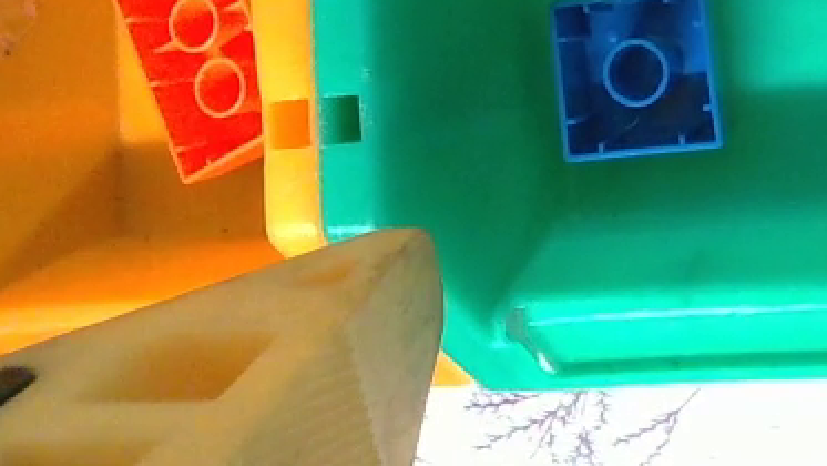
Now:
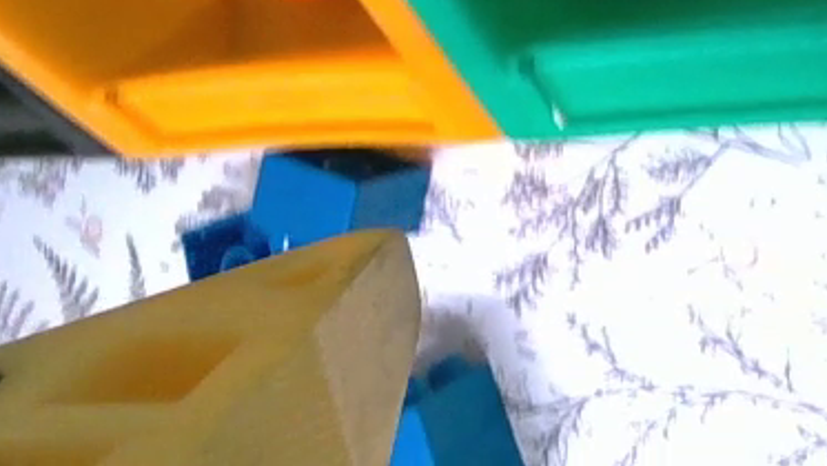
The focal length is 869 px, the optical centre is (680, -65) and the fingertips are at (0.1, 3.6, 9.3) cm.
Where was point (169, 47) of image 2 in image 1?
[37, 242]
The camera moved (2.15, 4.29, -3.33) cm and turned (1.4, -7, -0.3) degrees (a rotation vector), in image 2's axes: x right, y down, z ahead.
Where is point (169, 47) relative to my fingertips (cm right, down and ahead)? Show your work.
In image 1: (37, 242)
Lens distortion: small
Corrected for the turn = (37, 242) rotated by (-1.4, 7, 0.3) degrees = (182, 239)
Shift in y = 239 - 47 = 192 px
Pixels from centre = 239 - (-65) = 304 px
Depth = (focal length · move down - pixels from centre · move ahead) / shift = (869 · 4.29 - 304 · (-3.33)) / 192 = (3728.01 - (-1012.32)) / 192 = 4740.33 / 192 = 24.7 cm
Right of the camera ≈ -14.7 cm
Down from the camera ≈ 3.2 cm
From the fingertips = (right, down, depth) - fingertips = (-14.7, 3.2, 24.7) - (0.1, 3.6, 9.3) = (-14.8, -0.4, 15.4) cm
Between the fingers? no
